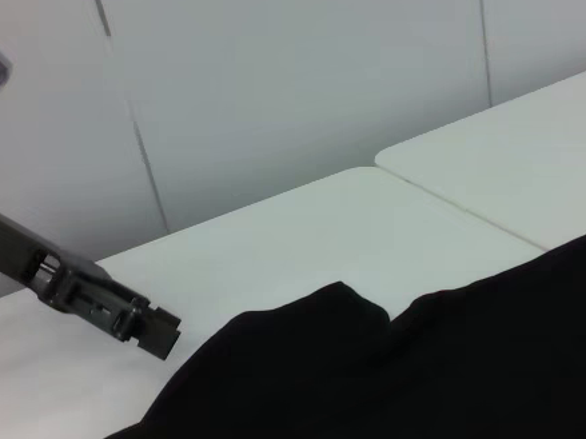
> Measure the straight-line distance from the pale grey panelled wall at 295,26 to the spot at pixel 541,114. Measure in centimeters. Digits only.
26.6
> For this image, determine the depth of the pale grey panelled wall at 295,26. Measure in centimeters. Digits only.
79.1
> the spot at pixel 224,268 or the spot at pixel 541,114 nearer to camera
spot at pixel 224,268
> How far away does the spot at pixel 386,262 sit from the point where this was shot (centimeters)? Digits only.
62.1
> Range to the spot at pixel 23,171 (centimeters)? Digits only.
74.6
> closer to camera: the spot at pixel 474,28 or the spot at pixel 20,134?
spot at pixel 20,134
